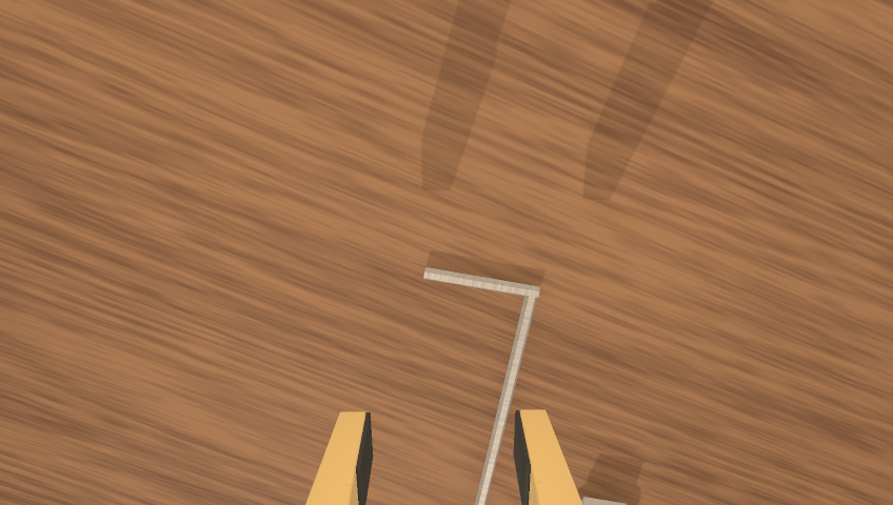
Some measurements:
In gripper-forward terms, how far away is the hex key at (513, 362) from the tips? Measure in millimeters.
about 26 millimeters
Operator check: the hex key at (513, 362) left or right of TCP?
right
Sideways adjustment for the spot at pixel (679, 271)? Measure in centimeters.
5.6 centimeters right
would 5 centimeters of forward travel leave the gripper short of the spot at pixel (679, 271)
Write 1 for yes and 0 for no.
0
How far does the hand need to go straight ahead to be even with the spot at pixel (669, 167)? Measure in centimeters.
about 2.9 centimeters
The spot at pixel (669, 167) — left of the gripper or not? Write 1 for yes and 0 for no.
0
